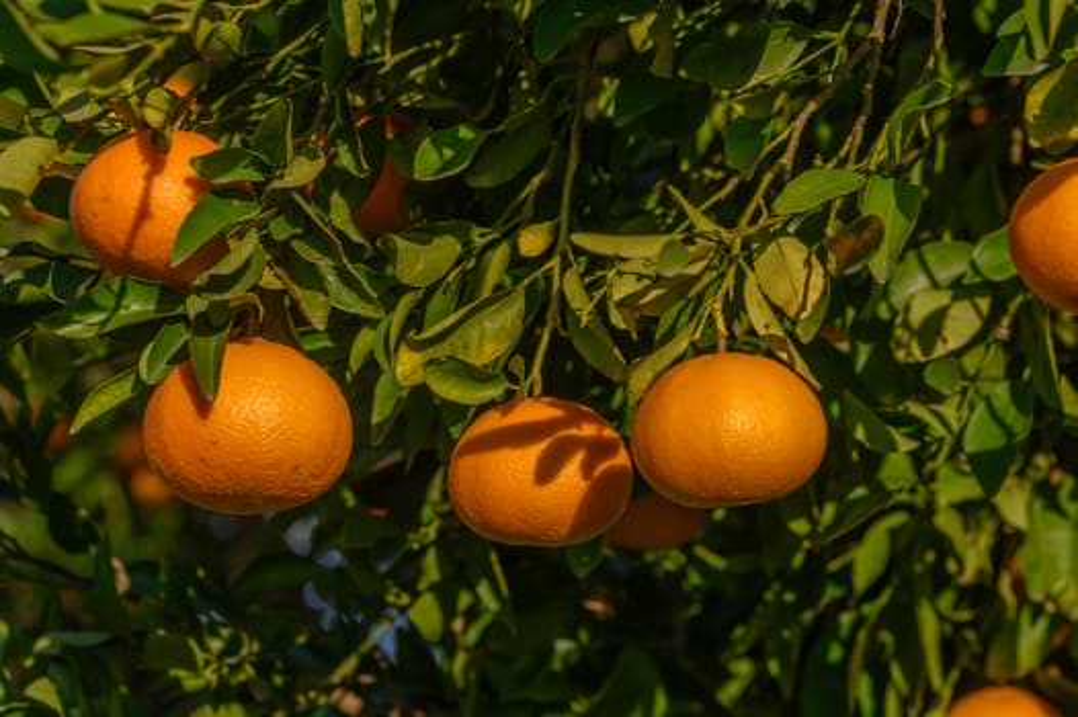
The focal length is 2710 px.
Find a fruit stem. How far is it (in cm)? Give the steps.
Location: (560, 240)
Edge pixels: (535, 392), (585, 68)
Size in pixels = √((585 - 535)² + (392 - 68)²) = 328 px
Actual size ≈ 11.8 cm
Depth = focal length · actual size / size in pixels = 2710 · 11.8 / 328 = 97.5 cm
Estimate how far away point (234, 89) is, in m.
1.001
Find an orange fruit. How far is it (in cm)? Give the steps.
Location: (251, 431)
Edge pixels: (146, 443), (351, 418)
Size in pixels = √((351 - 146)² + (443 - 418)²) = 207 px
Actual size ≈ 7.0 cm
Depth = focal length · actual size / size in pixels = 2710 · 7.0 / 207 = 91.6 cm
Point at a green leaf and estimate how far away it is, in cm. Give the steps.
Location: (113, 308)
Edge pixels: (39, 324), (177, 296)
Size in pixels = √((177 - 39)² + (324 - 296)²) = 141 px
Actual size ≈ 4.9 cm
Depth = focal length · actual size / size in pixels = 2710 · 4.9 / 141 = 94.2 cm
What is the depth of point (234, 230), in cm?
91.4
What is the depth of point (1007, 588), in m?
1.155
